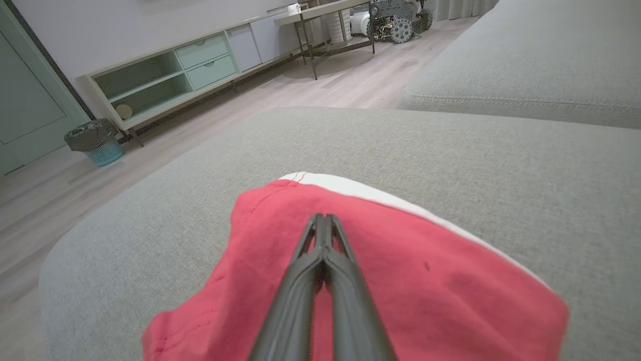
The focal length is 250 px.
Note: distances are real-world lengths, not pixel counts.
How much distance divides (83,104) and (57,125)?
1.071 metres

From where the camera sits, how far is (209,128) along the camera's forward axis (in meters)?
1.645

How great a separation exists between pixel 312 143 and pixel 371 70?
5.846 ft

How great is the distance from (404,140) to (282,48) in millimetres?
2455

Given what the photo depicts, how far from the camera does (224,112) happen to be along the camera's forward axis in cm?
185.5

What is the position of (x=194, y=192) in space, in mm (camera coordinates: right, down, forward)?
(-156, -10, 303)

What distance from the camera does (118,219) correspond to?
12.24 inches

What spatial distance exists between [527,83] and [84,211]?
66.04 inches

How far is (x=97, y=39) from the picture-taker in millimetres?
1541

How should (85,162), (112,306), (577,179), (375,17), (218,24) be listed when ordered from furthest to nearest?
1. (375,17)
2. (218,24)
3. (85,162)
4. (112,306)
5. (577,179)

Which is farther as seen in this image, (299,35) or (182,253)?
(299,35)

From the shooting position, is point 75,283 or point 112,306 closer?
point 112,306

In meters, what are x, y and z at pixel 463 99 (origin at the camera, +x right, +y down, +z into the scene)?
(0.253, -0.181, 0.435)

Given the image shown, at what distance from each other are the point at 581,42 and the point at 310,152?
1.886 ft

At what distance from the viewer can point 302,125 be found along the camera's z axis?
390 mm

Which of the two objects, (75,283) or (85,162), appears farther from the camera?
(85,162)

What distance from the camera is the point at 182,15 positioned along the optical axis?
1.887 meters

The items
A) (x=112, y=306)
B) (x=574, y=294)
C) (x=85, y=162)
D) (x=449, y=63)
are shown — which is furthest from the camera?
(x=85, y=162)

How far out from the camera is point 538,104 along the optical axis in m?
0.370

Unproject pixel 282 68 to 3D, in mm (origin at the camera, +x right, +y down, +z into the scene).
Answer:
(-408, -1373, 2562)

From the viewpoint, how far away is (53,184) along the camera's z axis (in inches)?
60.55

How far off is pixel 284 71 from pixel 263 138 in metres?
2.415

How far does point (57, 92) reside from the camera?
2.098 metres
